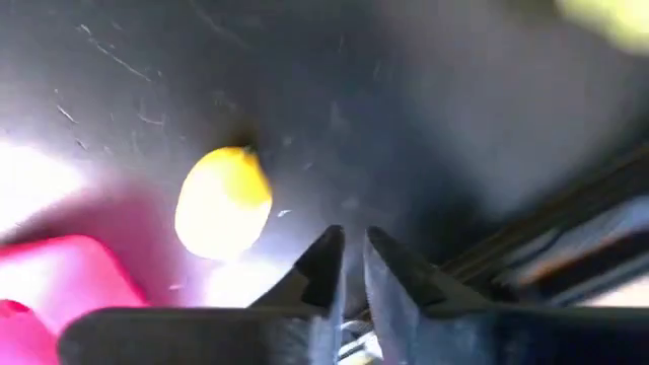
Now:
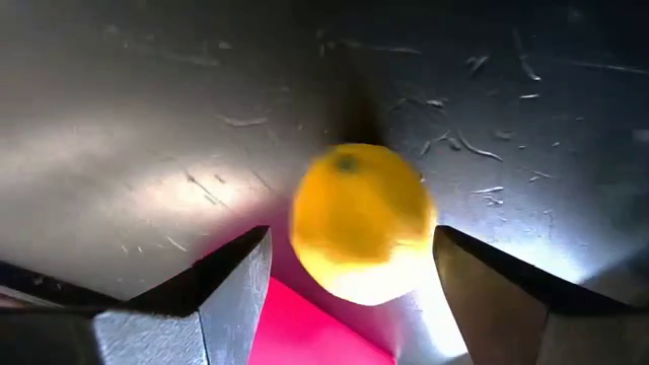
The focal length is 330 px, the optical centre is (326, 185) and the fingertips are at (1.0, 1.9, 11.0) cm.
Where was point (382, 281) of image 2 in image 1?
[222, 231]
